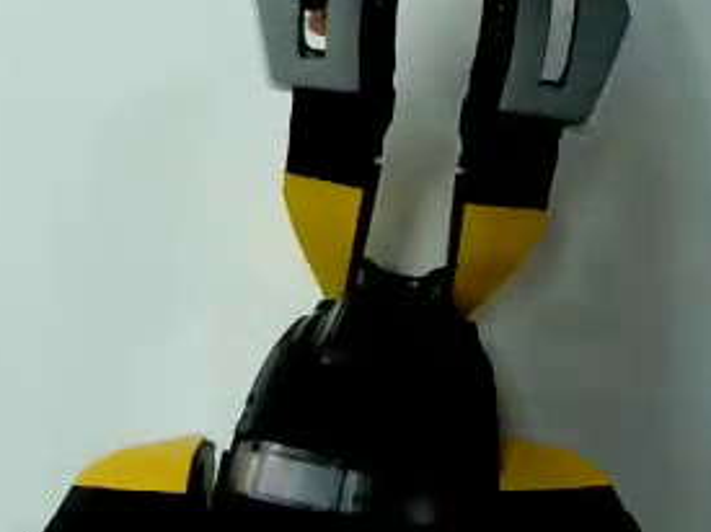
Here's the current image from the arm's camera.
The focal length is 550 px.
What's farther from the viewpoint: the spot at pixel 634,344 or the spot at pixel 29,133?
Answer:
The spot at pixel 29,133
Taking the spot at pixel 614,339 as the reference, how far behind it is the spot at pixel 244,158 in depth, in cm? A rough figure will do.
Answer:
About 3 centimeters
What distance separates the spot at pixel 205,321 from the camera, in cm? A rough figure will do.
Answer:
About 18 centimeters
What depth does the camera see the spot at pixel 239,192 at, in cm? A rough figure will do.
Answer:
About 19 centimeters
